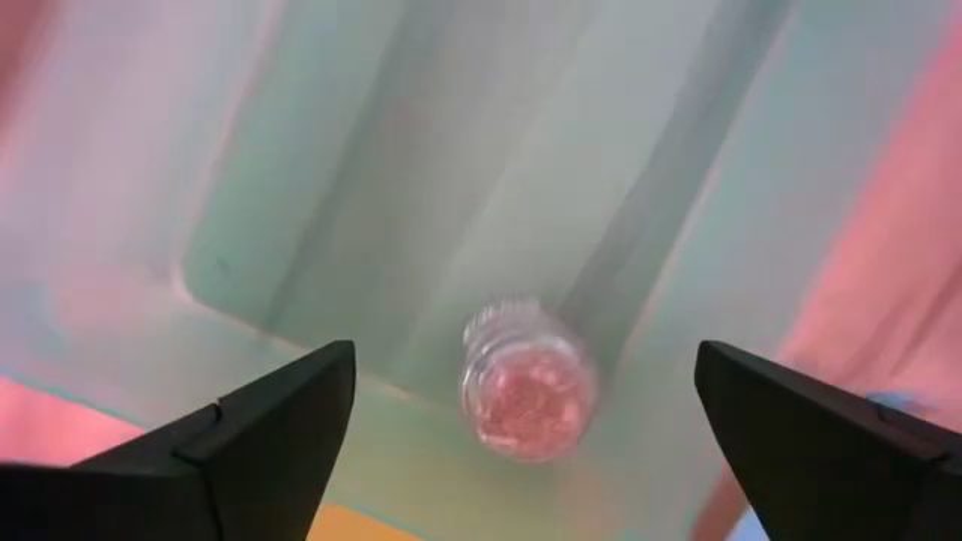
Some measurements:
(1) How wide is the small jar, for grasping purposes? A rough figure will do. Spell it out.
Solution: four centimetres
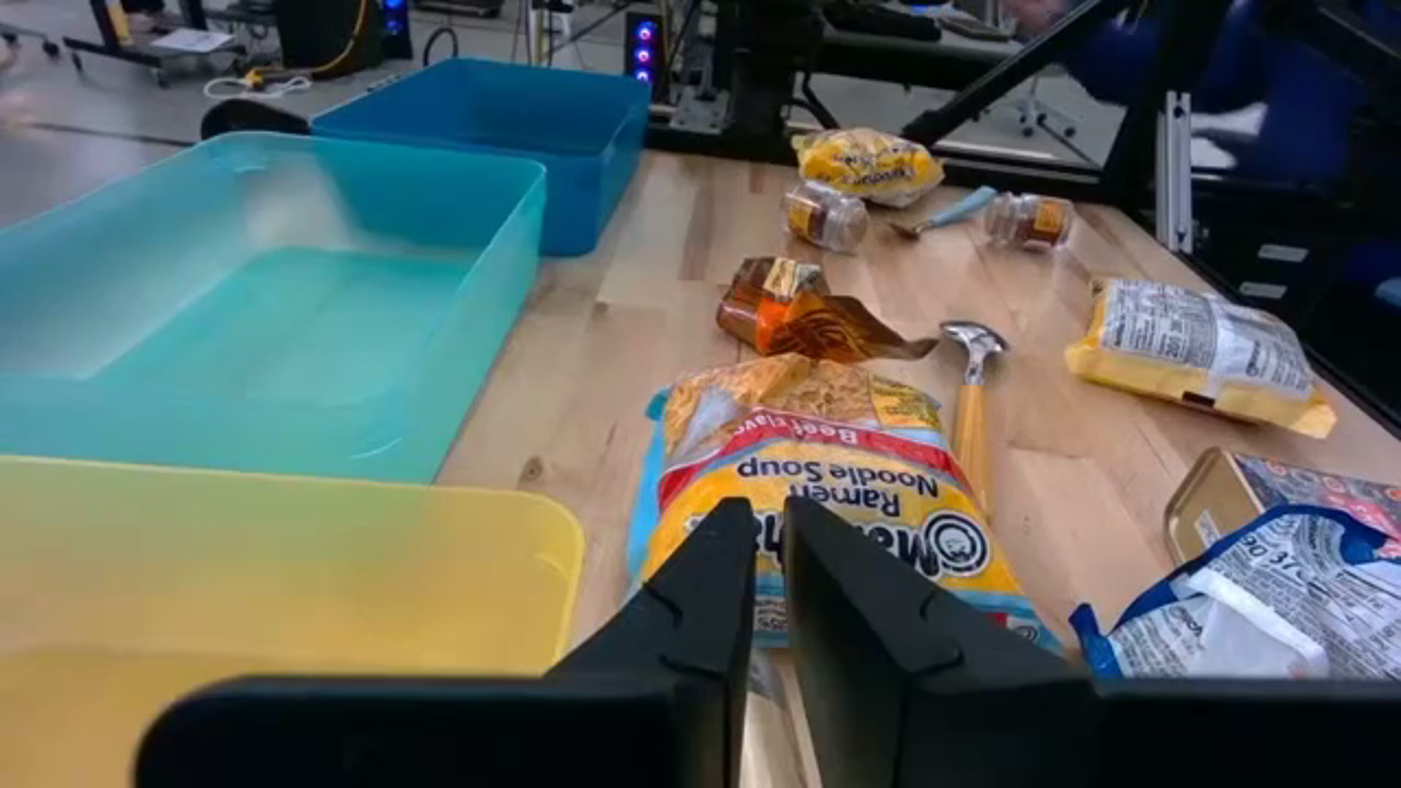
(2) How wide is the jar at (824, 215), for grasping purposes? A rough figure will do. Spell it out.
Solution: four centimetres
